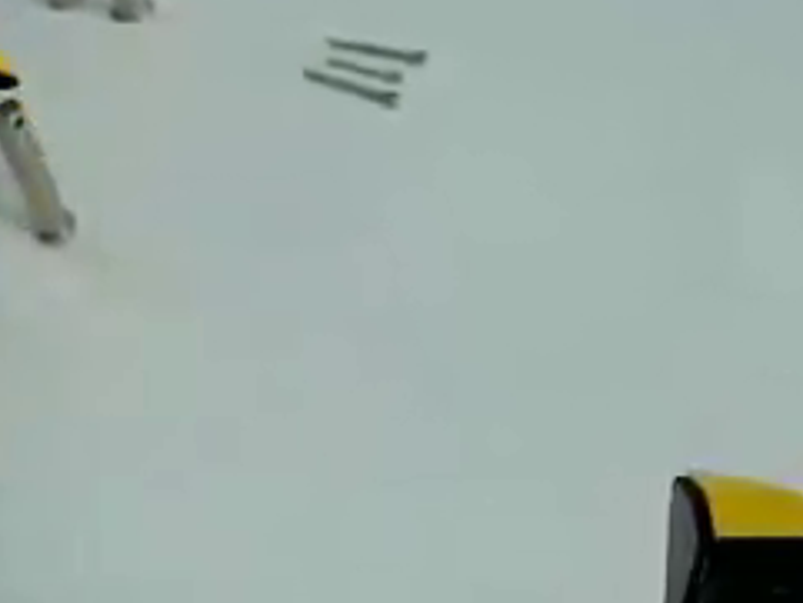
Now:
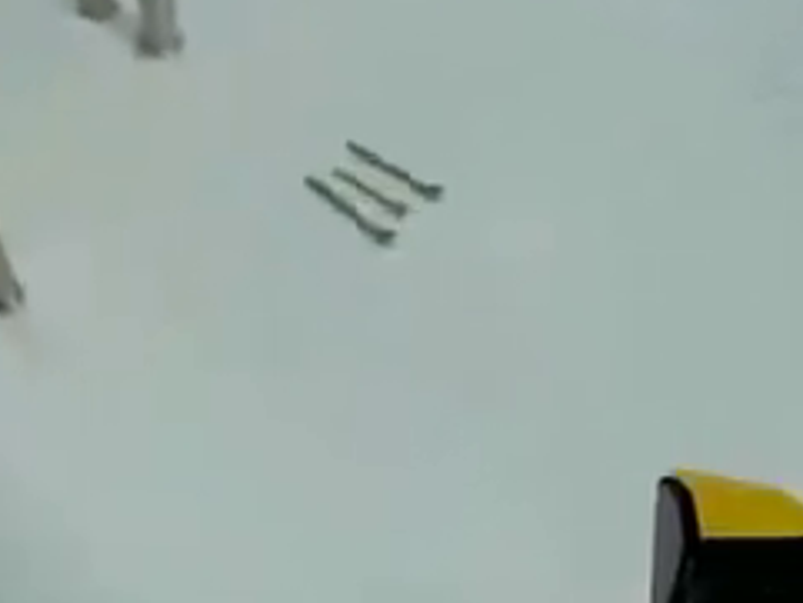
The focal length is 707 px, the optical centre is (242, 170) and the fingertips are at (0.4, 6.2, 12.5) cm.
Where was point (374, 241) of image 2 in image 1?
[379, 104]
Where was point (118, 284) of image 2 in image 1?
[159, 193]
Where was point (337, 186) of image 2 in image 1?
[333, 72]
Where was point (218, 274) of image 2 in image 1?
[248, 161]
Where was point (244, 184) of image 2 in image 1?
[247, 92]
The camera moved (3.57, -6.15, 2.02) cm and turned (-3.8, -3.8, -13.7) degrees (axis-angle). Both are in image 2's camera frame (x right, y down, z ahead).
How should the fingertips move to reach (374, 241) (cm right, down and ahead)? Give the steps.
Match in image 1: (379, 104)
Lens distortion: small
Without the rotation = (379, 104) rotated by (3.8, 3.8, 13.7) degrees = (447, 96)
Disparity in y = 96 - 241 = -145 px
Pixels from centre = 96 - 170 = -74 px
Depth = (focal length × move down - pixels from centre × move ahead) / disparity = (707 × (-6.15) - (-74) × 2.02) / (-145) = (-4348.05 - (-149.48)) / (-145) = -4198.57 / (-145) = 29.0 cm
Right of the camera = (x - centre x) × depth / focal length = (374 - 242) × 29.0 / 707 = 5.4 cm
Down from the camera = (y - centre y) × depth / focal length = (241 - 170) × 29.0 / 707 = 2.9 cm
Offset = (right, down, depth) - fingertips = (5.4, 2.9, 29.0) - (0.4, 6.2, 12.5) = (5.0, -3.3, 16.5) cm
Would the fingertips close on that exact spot? no
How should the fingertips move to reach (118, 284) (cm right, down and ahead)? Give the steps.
Match in image 1: (159, 193)
Lens distortion: small
Without the rotation = (159, 193) rotated by (3.8, 3.8, 13.7) degrees = (208, 132)
Disparity in y = 132 - 284 = -152 px
Pixels from centre = 132 - 170 = -38 px
Depth = (focal length × move down - pixels from centre × move ahead) / disparity = (707 × (-6.15) - (-38) × 2.02) / (-152) = (-4348.05 - (-76.76)) / (-152) = -4271.29 / (-152) = 28.1 cm
Right of the camera ≈ -5.0 cm
Down from the camera ≈ 4.7 cm
Offset = (right, down, depth) - fingertips = (-5.0, 4.7, 28.1) - (0.4, 6.2, 12.5) = (-5.4, -1.5, 15.6) cm
Would the fingertips close on that exact spot? no
